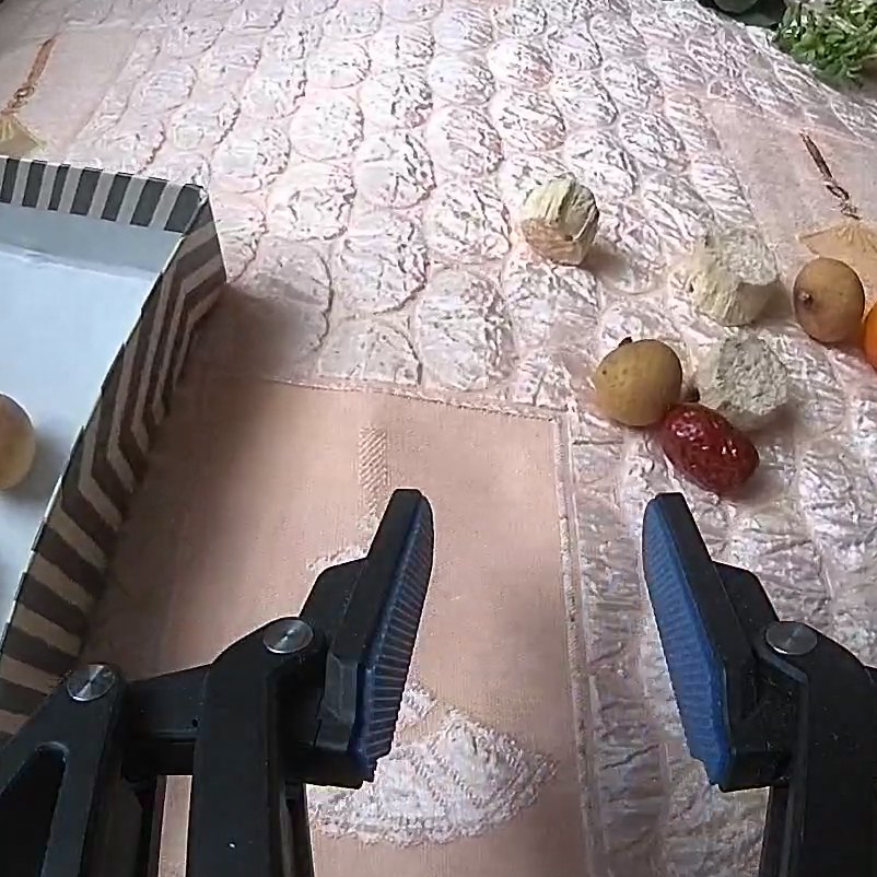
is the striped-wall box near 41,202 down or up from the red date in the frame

up

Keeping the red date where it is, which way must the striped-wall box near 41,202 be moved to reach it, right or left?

right

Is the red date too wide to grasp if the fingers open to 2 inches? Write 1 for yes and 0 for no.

0

